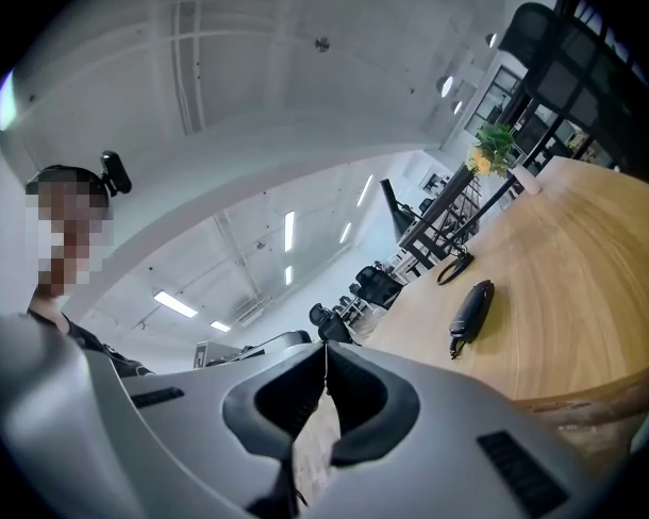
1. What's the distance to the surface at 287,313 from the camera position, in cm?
507.8 centimetres
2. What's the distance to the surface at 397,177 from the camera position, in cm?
459.8 centimetres
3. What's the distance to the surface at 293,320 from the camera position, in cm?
495.8 centimetres
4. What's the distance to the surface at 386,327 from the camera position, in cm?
81.1 centimetres
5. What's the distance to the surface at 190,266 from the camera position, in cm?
256.5 centimetres
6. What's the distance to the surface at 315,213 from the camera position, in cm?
433.2 centimetres
